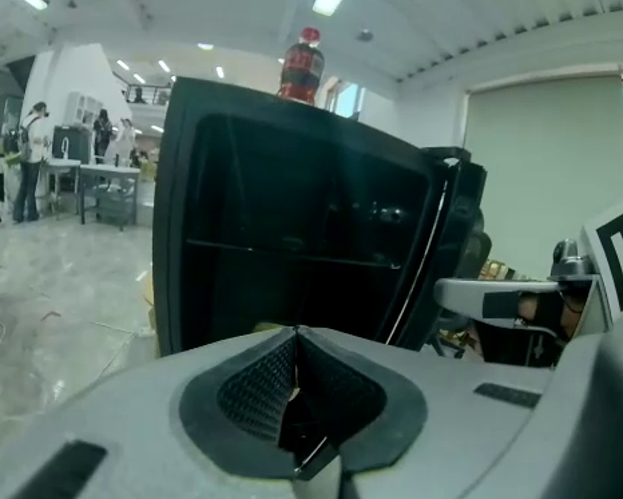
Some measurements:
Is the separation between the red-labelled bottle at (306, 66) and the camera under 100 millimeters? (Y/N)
N
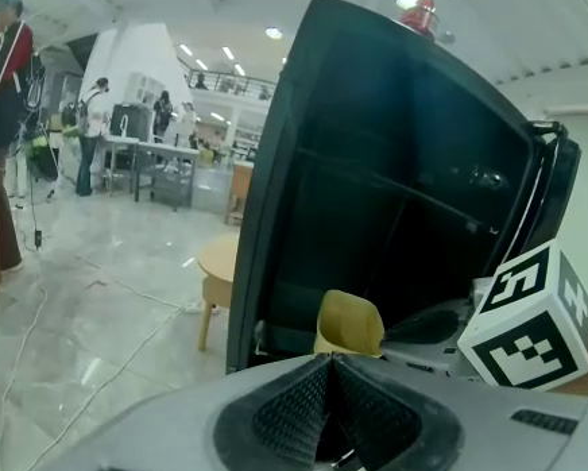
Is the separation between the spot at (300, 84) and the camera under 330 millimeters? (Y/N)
Y
